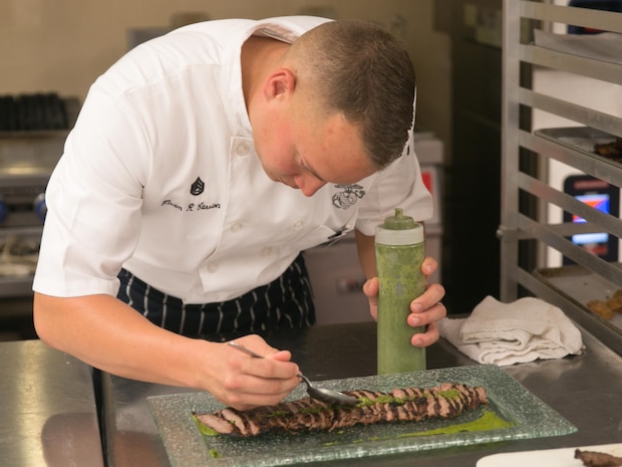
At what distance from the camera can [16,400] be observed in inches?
60.2

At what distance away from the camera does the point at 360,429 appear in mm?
1371

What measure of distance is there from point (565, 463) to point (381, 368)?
1.29ft

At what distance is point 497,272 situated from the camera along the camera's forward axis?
3.29m

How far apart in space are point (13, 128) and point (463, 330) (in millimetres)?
1739

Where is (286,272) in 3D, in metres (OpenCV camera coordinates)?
(-0.05, 0.08, 2.04)

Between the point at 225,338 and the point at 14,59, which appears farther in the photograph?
the point at 14,59

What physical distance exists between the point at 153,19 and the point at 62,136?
62 cm

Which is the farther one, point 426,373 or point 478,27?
point 478,27

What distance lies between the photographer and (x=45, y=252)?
1.53 m

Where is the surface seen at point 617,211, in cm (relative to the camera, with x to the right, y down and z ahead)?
(86, -6, 278)

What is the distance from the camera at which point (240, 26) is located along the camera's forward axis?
1.71 meters

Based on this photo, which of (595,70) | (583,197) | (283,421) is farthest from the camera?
(583,197)

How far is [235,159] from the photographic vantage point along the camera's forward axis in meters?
1.65

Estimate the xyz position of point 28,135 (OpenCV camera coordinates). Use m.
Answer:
(-0.83, -0.29, 2.88)

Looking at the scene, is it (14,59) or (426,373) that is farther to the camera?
(14,59)

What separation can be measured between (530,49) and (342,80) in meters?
0.70

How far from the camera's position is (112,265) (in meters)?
1.53

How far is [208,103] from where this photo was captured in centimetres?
162

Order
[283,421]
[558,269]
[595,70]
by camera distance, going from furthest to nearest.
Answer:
[558,269]
[595,70]
[283,421]

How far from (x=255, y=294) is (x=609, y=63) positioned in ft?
2.59

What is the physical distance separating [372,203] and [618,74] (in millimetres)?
549

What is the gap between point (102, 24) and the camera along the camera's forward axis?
3.24 metres
